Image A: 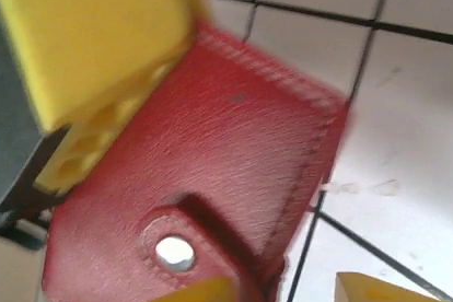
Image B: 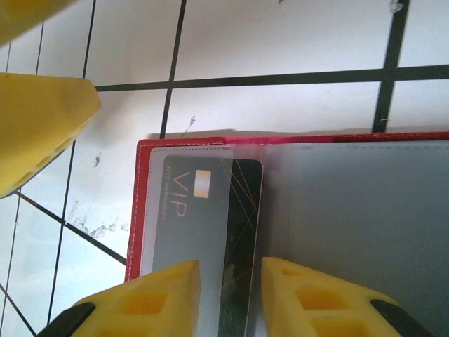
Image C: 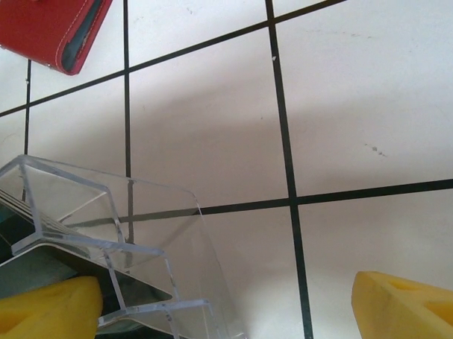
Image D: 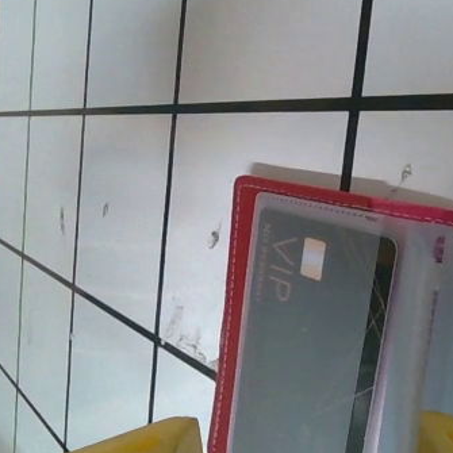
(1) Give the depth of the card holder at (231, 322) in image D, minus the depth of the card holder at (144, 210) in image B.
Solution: 44 mm
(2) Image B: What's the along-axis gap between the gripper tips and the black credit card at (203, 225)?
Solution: 24 mm
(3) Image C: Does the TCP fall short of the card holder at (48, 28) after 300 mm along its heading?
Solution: nope
